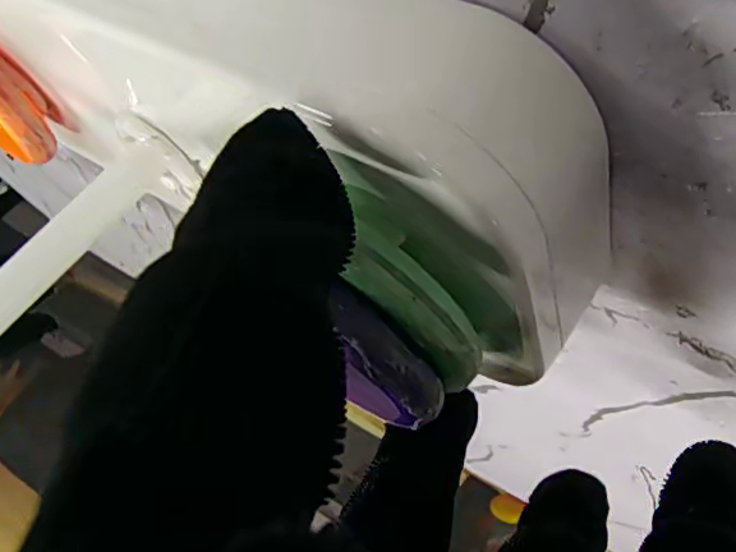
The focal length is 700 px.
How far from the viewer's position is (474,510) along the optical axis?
2.417ft

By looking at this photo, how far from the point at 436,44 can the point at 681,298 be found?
7.9 cm

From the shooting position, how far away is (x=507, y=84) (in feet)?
0.366

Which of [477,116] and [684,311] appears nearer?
[477,116]

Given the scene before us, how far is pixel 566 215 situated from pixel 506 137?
18 mm

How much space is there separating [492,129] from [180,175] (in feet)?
0.320

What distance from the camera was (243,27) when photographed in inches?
5.28

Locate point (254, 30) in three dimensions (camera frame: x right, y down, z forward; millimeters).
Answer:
(-20, -45, 133)

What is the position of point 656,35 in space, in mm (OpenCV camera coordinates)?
(43, -36, 98)

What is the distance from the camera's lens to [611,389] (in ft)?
0.706

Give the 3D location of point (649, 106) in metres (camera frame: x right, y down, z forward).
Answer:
(0.047, -0.028, 0.109)

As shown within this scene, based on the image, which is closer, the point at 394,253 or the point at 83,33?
the point at 394,253

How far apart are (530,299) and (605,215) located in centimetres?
2.7

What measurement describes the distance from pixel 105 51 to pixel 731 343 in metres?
0.149

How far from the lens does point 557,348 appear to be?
0.133 m

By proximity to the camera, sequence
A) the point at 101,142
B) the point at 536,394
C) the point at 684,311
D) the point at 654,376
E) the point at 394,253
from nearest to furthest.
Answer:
1. the point at 394,253
2. the point at 684,311
3. the point at 654,376
4. the point at 101,142
5. the point at 536,394

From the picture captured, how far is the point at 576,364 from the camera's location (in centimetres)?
21.7

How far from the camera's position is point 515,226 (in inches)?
4.28

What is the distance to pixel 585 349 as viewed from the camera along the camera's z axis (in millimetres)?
203

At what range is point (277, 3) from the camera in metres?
0.135

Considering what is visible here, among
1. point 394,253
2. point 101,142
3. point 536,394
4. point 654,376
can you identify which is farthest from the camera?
point 536,394

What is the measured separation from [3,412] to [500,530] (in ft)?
2.552

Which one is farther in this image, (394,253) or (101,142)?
(101,142)
